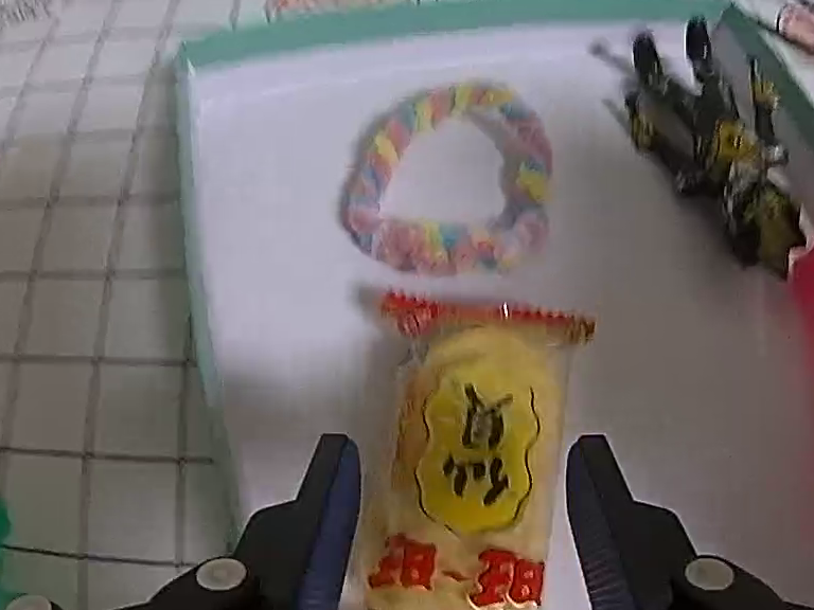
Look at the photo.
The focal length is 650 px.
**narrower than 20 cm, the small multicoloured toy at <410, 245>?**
Yep

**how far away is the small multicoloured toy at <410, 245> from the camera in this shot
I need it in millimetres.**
196 mm

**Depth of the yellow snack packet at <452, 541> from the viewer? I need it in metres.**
0.138 m

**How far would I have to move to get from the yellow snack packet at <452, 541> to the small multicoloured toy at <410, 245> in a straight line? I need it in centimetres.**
9.2 cm

